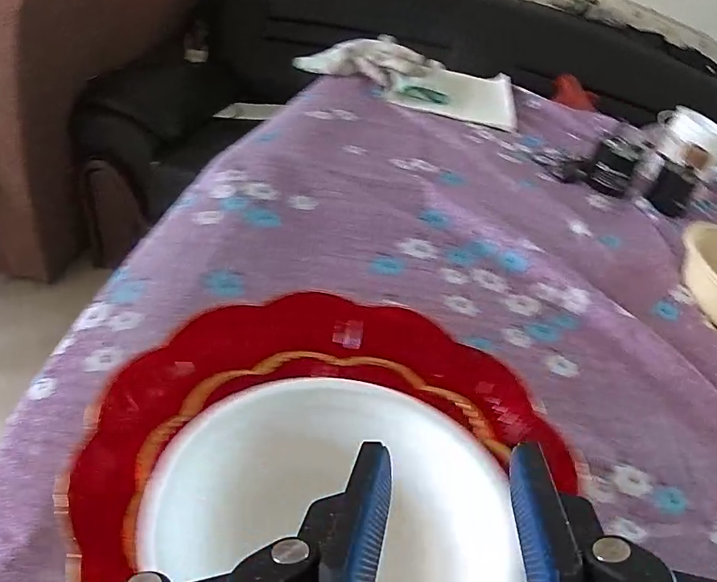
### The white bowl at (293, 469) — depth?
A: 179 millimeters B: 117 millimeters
A: 179 millimeters

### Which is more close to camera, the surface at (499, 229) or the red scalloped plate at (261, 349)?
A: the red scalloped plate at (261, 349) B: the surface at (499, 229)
A: the red scalloped plate at (261, 349)

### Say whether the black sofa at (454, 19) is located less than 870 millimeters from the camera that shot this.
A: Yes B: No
B: No

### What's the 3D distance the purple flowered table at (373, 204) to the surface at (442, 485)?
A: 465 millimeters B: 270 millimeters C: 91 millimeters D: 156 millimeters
B: 270 millimeters

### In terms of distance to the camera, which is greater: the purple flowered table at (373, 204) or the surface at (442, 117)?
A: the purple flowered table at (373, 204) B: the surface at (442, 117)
B: the surface at (442, 117)

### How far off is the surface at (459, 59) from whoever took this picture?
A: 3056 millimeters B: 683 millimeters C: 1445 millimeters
C: 1445 millimeters

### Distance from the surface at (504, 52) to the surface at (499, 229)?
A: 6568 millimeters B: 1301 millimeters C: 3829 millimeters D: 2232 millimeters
B: 1301 millimeters

